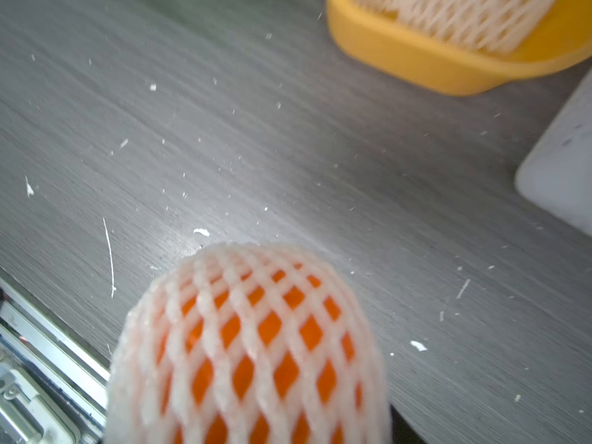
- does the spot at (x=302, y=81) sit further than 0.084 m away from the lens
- Yes.
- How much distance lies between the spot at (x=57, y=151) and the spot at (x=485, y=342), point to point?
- About 0.425 m.
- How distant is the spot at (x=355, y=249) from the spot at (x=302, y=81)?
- About 0.136 m.
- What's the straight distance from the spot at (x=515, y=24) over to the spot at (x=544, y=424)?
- About 0.267 m.
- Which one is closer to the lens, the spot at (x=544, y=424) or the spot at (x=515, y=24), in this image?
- The spot at (x=515, y=24).
